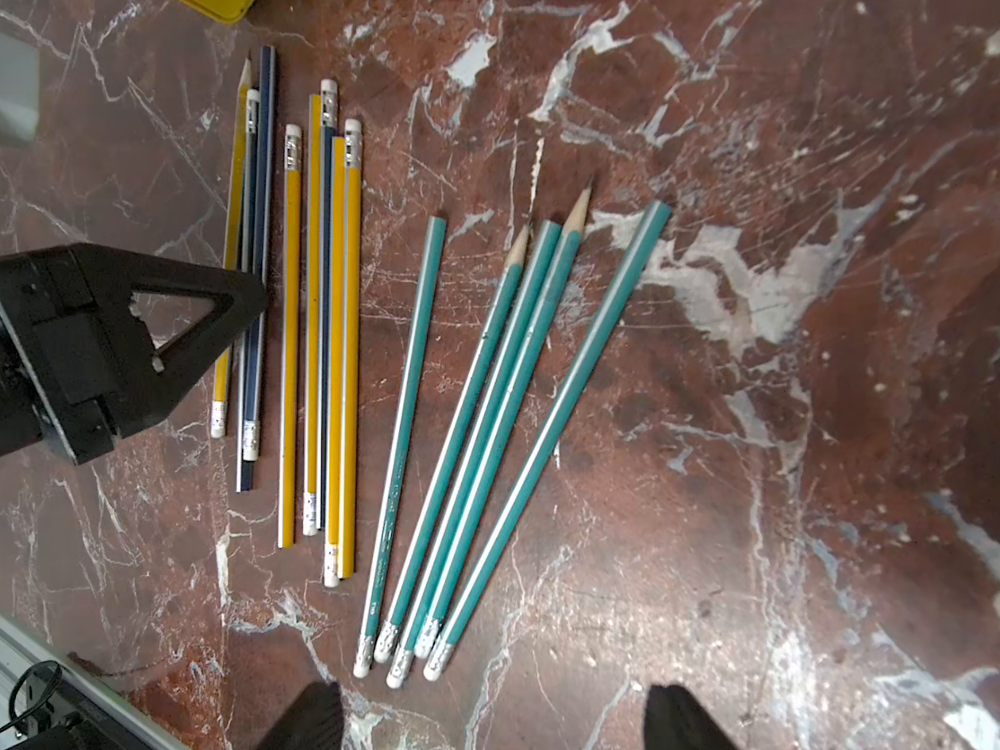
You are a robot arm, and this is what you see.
> Is the teal pencil at (654, 219) within a radius of 8 cm around the gripper fingertips?
nope
